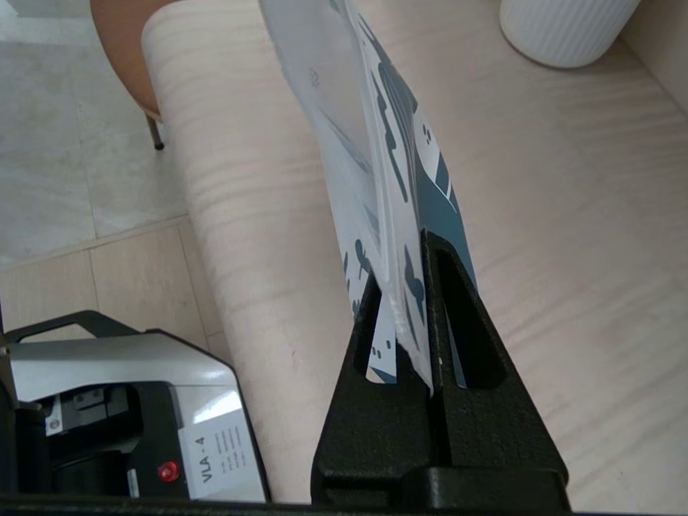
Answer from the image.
Query: Camera distance of the mug at [561, 29]? A rough figure will do.
Result: 31 cm
Query: From this vantage point, how far off is the surface at [235, 469]? A rough figure will do.
Result: 65 cm
Query: Camera-wise, the surface at [49, 59] or the surface at [196, 27], which is closer?
Result: the surface at [196, 27]
Query: Quick check: how far is the surface at [649, 398] from the surface at [321, 314]? A rough figure will do.
Result: 18 cm
Query: How far does the surface at [649, 398] lie from the point of view of this shot? A rough figure will do.
Result: 24 cm
Query: I want to know how far the surface at [196, 27] is from the mug at [561, 29]. A rough figure will do.
Result: 26 cm
Query: Range to the surface at [61, 294]? A rough figure will do.
Result: 106 cm
